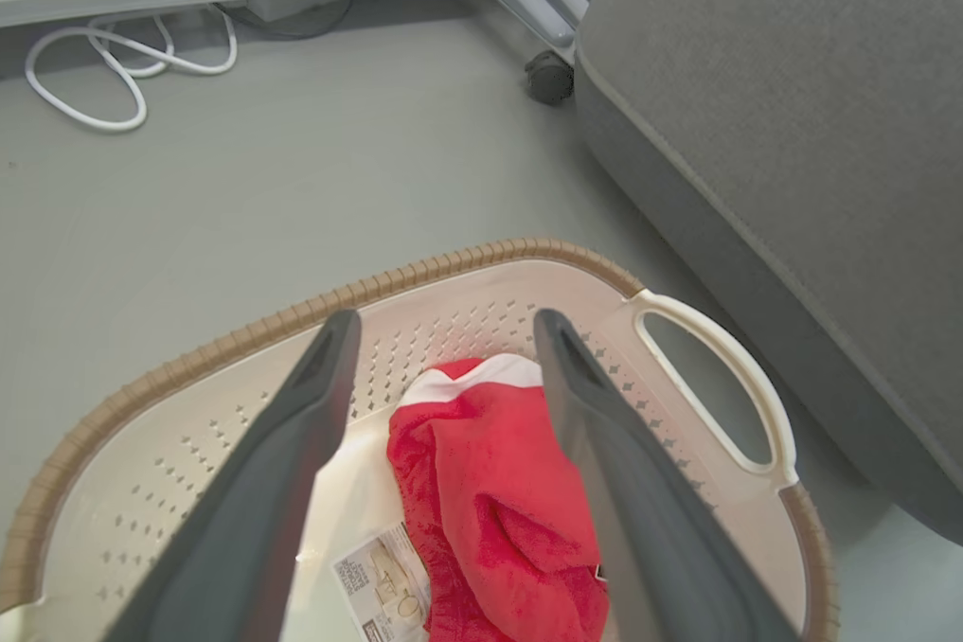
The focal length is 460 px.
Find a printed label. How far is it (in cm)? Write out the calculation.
Location: (383, 580)
Edge pixels: (353, 609), (427, 576)
Size in the image = √((427 − 353)² + (609 − 576)²) = 81 px
Real size ≈ 4.6 cm
Depth = focal length × real size / size in the image = 460 × 4.6 / 81 = 26.1 cm
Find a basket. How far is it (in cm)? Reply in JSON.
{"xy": [169, 477], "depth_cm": 21.0}
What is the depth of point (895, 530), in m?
0.37
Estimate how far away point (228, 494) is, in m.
0.06
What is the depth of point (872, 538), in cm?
36.7
